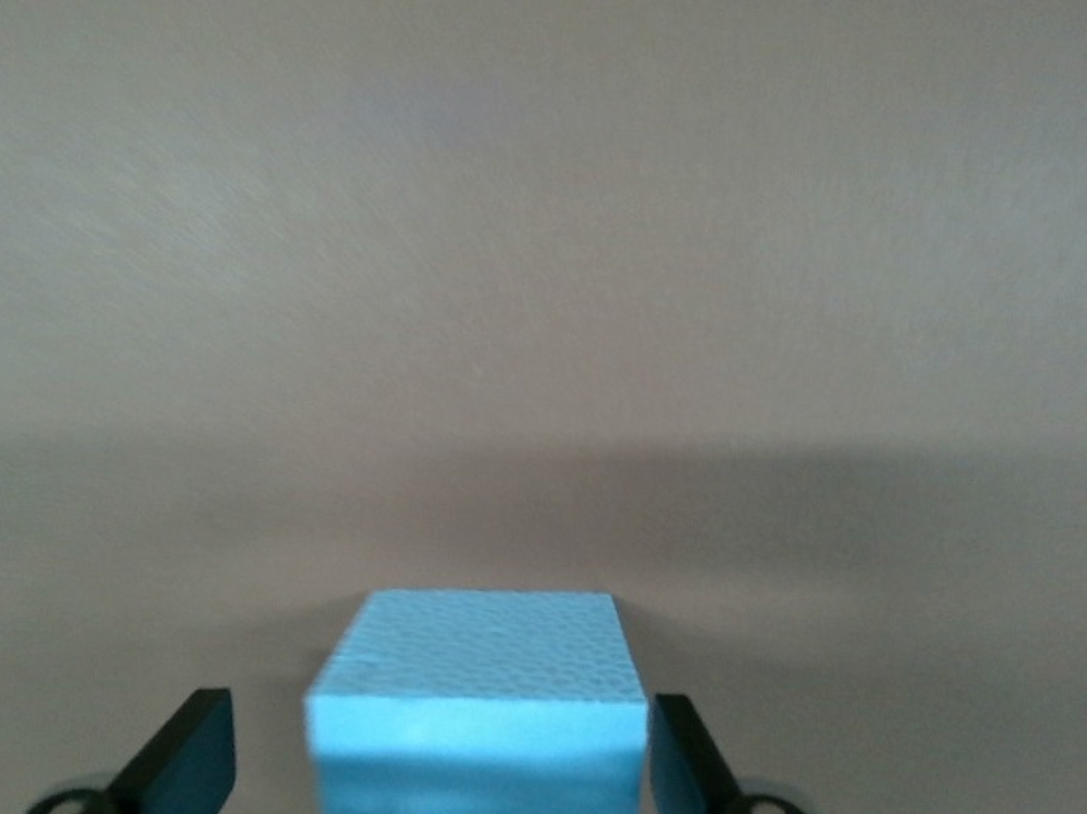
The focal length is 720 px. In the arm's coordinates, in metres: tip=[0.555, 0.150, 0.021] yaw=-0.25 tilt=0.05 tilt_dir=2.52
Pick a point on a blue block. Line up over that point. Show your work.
Blue block: at (476, 735)
Going straight down, the gripper lands at: (449, 710)
Gap right in the picture ≈ 0.008 m
Gap up in the picture ≈ 0.011 m, ignoring height (the point only appears below the landing spot because of the viewpoint)
Picture right, in the arm's axes = (cos(yaw), sin(yaw)) = (cos(-0.25), sin(-0.25)) = (0.969, -0.247)
Picture up, in the arm's axes = (-sin(yaw), cos(yaw)) = (0.247, 0.969)
Move = gap right * picture right + gap up * picture up = 0.008 * (0.969, -0.247) + 0.011 * (0.247, 0.969) = (0.010, 0.009) m
New position = tip + move = (0.555, 0.150) + (0.010, 0.009) = (0.565, 0.159) m
Length of the move = sqrt(0.010^2 + 0.009^2) = 0.013 m
Lined up before moving (within 0.02 m)? 0.013 < 0.02, so yes
